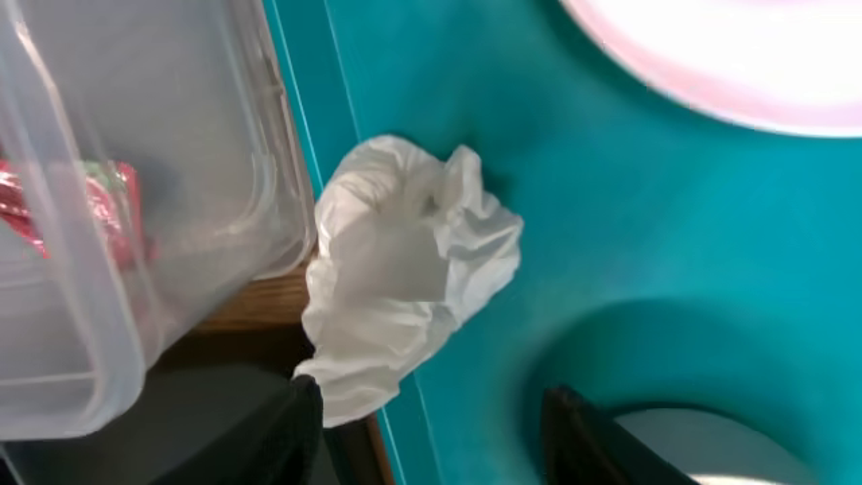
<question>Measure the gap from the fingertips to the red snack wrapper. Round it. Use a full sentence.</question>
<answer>The red snack wrapper is located 16 cm from the end effector's fingertips.</answer>
